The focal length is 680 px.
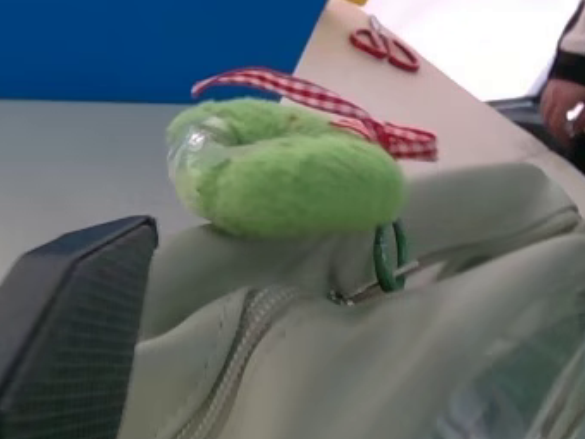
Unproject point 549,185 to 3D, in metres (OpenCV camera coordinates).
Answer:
(0.089, -0.012, 0.231)

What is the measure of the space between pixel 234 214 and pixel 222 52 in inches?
14.91

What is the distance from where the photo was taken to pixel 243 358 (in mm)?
143

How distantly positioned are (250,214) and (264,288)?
2.0 centimetres

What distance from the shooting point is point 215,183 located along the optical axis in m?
0.14

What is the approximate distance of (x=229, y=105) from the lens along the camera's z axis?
0.14m

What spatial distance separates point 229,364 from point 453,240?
0.10m

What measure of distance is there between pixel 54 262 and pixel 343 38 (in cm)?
76.3

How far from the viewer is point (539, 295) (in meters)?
0.18

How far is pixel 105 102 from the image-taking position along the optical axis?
1.532 ft

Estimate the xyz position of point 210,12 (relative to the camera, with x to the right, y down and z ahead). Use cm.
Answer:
(-5.6, -14.2, 46.3)

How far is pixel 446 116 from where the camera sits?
2.426 ft

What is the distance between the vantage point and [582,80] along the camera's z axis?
89.3 cm

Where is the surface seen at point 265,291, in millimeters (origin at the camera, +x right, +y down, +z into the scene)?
(-6, 15, 147)

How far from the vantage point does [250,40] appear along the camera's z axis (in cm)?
50.0

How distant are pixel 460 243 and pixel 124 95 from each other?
1.044ft

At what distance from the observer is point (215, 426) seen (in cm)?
14.3
